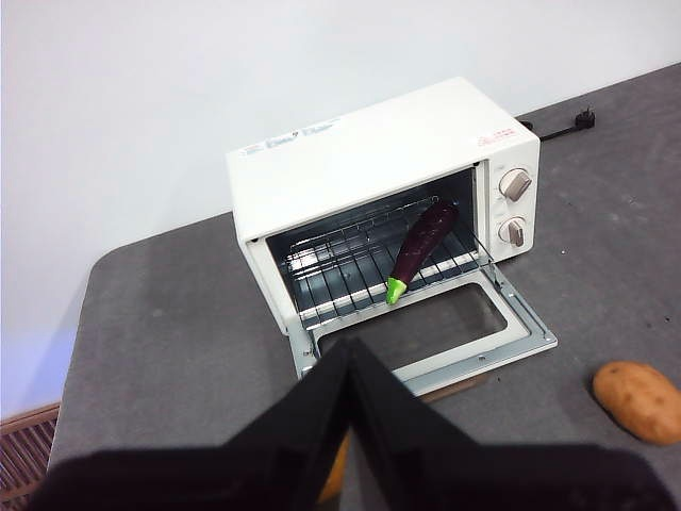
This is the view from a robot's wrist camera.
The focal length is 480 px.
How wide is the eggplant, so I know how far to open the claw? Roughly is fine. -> 0.04 m
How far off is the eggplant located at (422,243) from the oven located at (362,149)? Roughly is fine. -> 0.14 m
